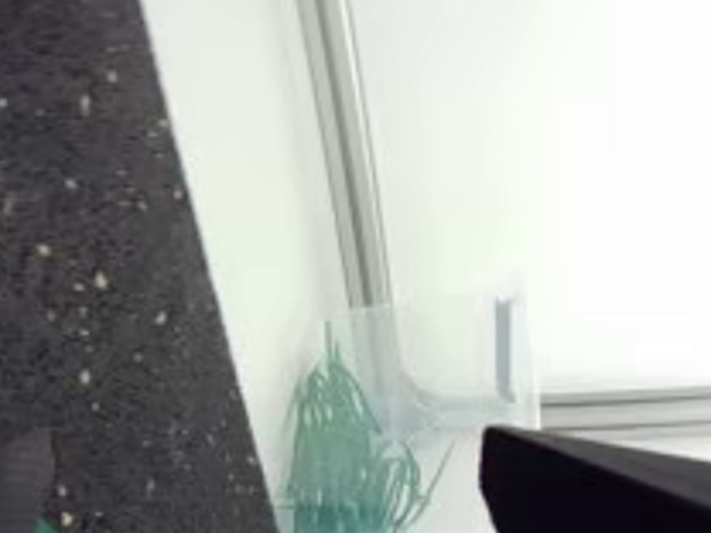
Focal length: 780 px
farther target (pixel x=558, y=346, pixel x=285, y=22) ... Pixel x=558, y=346
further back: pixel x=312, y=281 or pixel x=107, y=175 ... Pixel x=312, y=281
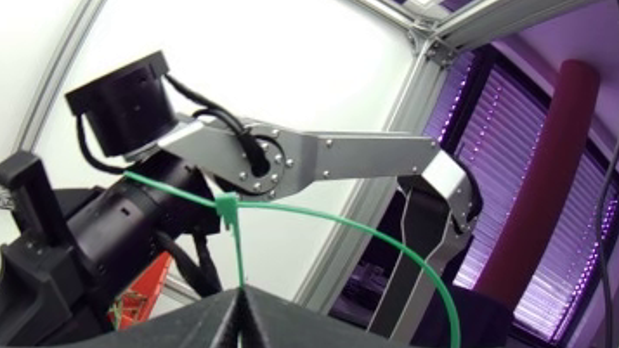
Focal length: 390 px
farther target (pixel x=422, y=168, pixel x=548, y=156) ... Pixel x=548, y=156
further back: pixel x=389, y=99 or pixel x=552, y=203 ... Pixel x=552, y=203
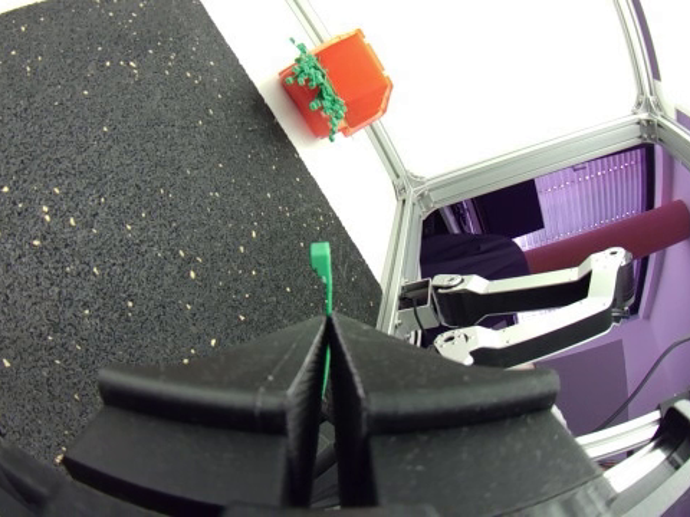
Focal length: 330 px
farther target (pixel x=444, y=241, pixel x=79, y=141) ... Pixel x=444, y=241
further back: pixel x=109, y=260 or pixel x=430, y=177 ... Pixel x=430, y=177
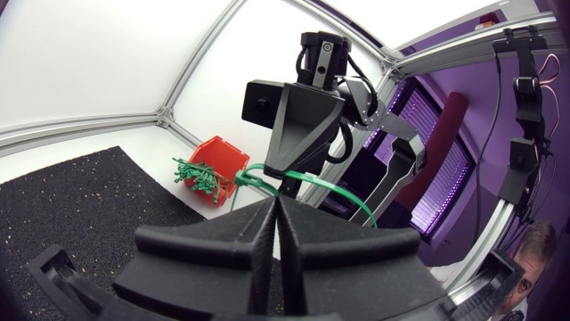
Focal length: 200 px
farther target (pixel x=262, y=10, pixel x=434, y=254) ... Pixel x=434, y=254
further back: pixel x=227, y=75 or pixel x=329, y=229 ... Pixel x=227, y=75
